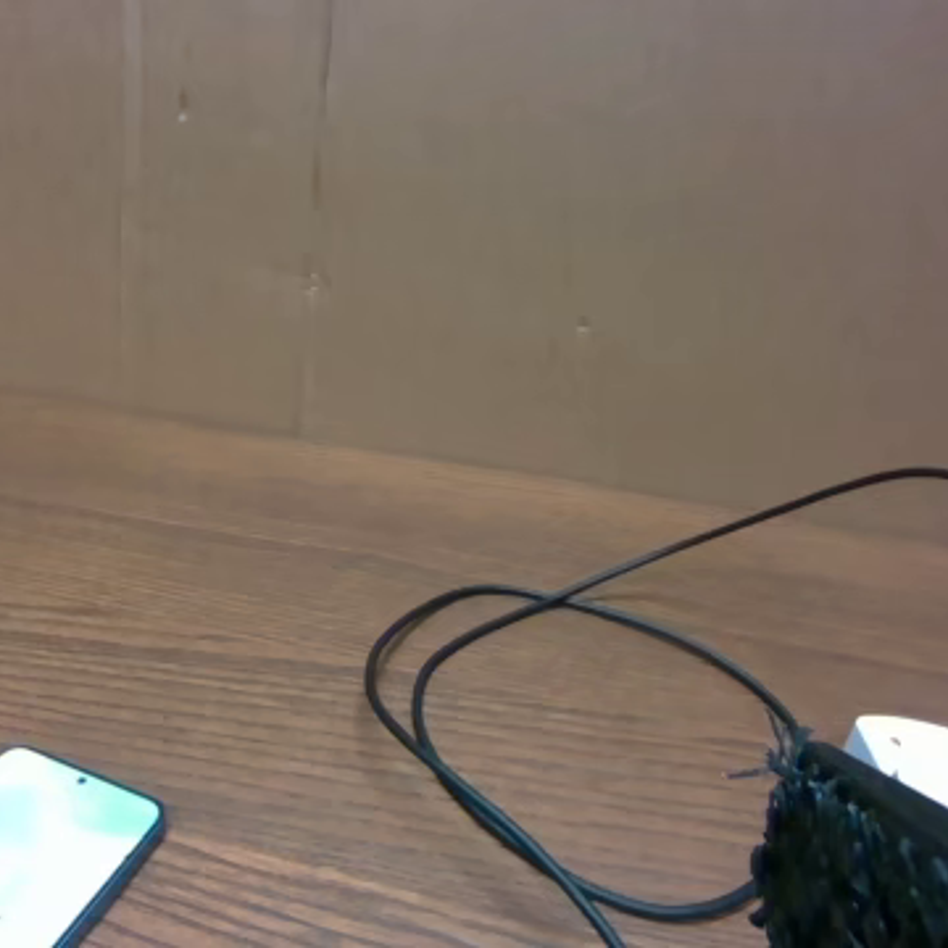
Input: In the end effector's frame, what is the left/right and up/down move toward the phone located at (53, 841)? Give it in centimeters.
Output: 10.9 cm to the left, 16.8 cm down
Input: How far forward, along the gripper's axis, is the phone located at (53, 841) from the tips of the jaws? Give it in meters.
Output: About 0.142 m
